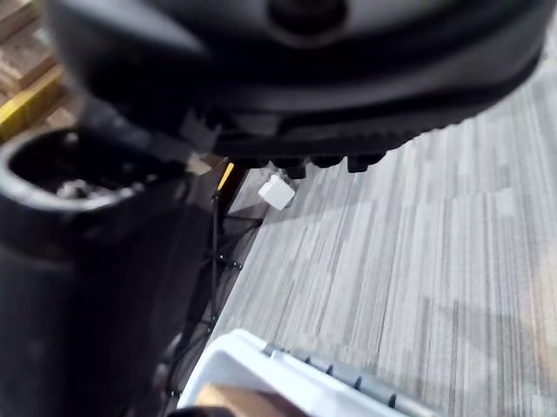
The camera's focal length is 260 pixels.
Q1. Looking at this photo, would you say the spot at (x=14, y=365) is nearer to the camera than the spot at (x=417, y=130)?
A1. yep

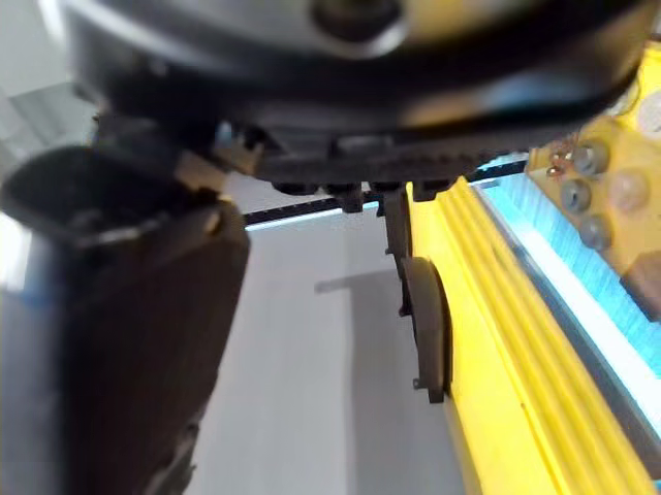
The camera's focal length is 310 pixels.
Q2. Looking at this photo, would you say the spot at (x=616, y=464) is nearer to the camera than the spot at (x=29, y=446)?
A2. nope

